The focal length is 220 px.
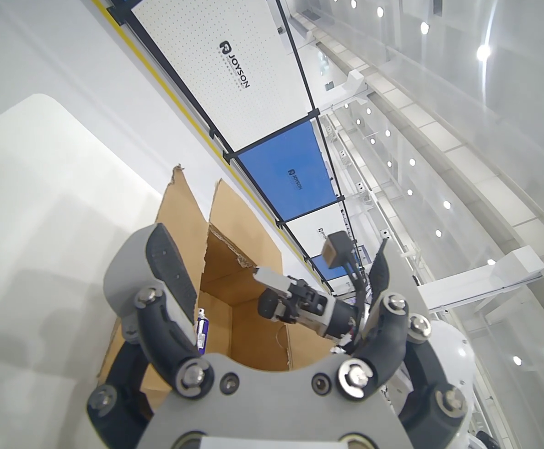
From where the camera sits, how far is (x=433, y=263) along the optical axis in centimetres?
576.2

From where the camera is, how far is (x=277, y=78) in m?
2.06

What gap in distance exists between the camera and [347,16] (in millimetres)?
6904

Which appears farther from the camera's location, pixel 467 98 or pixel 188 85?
pixel 467 98

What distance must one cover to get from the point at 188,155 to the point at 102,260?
68.13 inches

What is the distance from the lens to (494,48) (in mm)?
3272

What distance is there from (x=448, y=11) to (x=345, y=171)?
4.12 metres

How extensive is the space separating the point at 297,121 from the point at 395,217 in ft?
18.13

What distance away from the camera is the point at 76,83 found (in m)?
1.10

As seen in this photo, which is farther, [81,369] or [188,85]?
[188,85]

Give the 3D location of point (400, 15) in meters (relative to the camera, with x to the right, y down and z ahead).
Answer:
(3.144, -5.185, 5.011)

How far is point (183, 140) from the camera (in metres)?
1.89

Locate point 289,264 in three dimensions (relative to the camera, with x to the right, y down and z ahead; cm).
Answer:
(29.5, 64.8, 353.7)

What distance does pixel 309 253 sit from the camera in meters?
4.34

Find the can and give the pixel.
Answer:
[201, 331]

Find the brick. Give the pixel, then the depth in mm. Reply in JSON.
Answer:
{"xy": [338, 251], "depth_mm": 312}

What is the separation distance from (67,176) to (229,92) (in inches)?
84.73

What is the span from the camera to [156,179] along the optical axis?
1434 millimetres

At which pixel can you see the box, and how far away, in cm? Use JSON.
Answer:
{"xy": [234, 263], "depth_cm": 44.2}

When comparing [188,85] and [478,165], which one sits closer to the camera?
[188,85]
